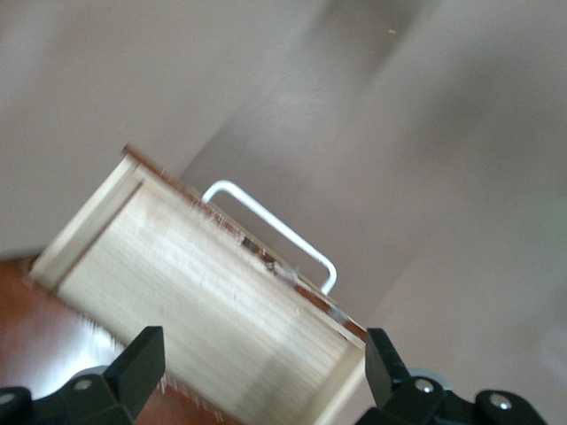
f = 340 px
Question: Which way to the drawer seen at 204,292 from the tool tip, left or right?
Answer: Left

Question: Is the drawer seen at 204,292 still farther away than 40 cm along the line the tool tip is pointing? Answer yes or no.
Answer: No

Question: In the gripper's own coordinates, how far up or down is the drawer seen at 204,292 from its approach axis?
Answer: Down: 4.2 cm

